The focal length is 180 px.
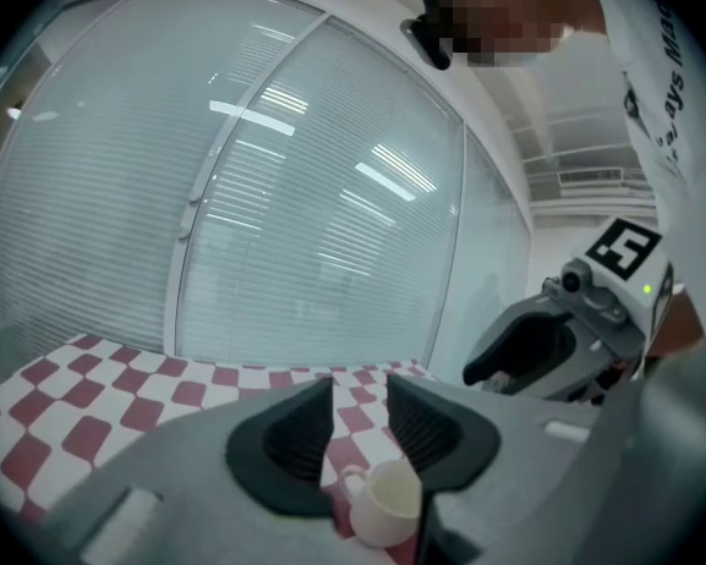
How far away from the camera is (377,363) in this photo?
0.78 m

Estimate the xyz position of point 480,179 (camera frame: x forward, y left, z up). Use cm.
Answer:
(118.4, -100.0, 82.8)

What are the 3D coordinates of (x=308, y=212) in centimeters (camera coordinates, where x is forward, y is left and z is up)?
(58.0, 14.4, 23.2)

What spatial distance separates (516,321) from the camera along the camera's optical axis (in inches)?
4.94

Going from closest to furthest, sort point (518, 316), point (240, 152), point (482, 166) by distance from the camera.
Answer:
1. point (518, 316)
2. point (240, 152)
3. point (482, 166)

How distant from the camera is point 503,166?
1.44 meters

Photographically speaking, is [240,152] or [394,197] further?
[394,197]

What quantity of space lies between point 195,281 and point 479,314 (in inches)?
66.77

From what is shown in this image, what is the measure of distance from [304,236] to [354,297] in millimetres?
287

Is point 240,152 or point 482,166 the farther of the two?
point 482,166

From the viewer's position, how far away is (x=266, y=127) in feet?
1.55

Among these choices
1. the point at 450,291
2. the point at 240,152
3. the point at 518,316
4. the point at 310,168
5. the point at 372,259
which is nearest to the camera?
the point at 518,316

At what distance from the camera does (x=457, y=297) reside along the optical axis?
1.07m

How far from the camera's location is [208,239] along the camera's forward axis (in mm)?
437

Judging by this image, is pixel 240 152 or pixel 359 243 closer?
pixel 240 152

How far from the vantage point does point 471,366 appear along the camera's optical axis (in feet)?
0.42

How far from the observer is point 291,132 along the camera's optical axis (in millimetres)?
516

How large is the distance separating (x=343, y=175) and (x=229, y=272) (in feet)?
1.66

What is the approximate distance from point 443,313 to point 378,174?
0.82m

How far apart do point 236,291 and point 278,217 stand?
0.844ft

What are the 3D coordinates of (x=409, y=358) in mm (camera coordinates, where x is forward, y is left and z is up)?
(894, -293, -398)

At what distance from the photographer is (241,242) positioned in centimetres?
48.5

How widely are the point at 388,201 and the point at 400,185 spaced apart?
120 millimetres
